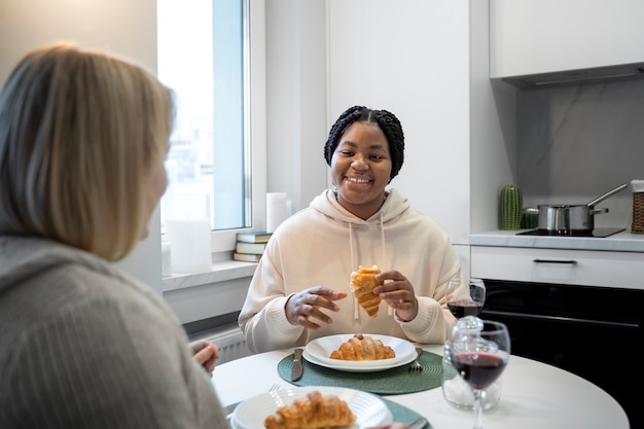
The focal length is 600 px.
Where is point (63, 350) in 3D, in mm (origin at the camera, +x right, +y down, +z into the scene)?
(-266, 140, 615)

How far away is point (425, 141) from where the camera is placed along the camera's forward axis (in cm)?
298

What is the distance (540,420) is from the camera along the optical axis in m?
1.16

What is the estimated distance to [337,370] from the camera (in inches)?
57.1

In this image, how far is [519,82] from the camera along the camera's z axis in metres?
3.24

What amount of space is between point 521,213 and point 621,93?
82 cm

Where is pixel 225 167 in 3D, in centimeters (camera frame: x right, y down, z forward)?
(-48, -24, 300)

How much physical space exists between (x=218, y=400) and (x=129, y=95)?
1.36 feet

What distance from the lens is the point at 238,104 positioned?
309cm

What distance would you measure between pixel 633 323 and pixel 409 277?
114 centimetres

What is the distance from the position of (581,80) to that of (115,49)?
2441mm

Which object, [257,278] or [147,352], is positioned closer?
[147,352]

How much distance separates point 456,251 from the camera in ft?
9.39

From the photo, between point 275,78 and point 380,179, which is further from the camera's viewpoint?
point 275,78

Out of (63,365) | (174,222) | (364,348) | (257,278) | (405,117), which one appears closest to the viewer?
(63,365)

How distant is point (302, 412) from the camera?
1.08 metres

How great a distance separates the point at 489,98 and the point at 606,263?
3.40 ft

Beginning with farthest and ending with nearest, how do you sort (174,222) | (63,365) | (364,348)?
(174,222) → (364,348) → (63,365)

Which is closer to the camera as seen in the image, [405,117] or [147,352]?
[147,352]

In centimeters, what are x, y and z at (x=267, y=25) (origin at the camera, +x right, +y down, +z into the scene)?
(-29, -102, 321)

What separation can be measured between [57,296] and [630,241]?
7.85ft

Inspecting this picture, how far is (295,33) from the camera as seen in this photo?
10.2 feet

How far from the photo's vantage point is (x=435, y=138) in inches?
116
